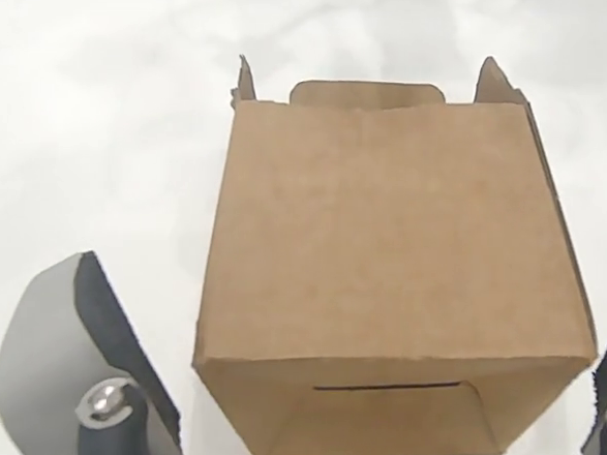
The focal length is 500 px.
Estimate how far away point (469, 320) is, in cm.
9.6
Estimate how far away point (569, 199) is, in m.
0.229
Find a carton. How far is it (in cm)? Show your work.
Position in the image: (385, 244)
Edge pixels: (206, 273), (575, 256)
Apparent span = √((575 − 206)² + (273 − 256)²) = 369 px
Actual span ≈ 7.9 cm
Depth = focal length × actual span / apparent span = 500 × 7.9 / 369 = 10.7 cm
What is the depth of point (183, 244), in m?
0.208
